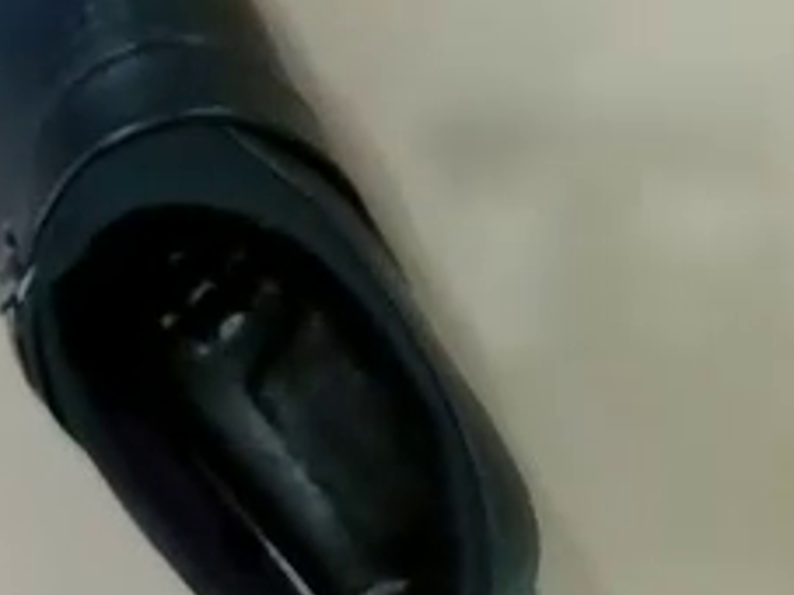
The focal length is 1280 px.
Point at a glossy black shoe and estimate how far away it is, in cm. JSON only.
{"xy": [201, 288], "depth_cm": 28.7}
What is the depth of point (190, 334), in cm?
28.7
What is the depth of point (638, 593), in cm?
33.3
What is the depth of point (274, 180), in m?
0.22
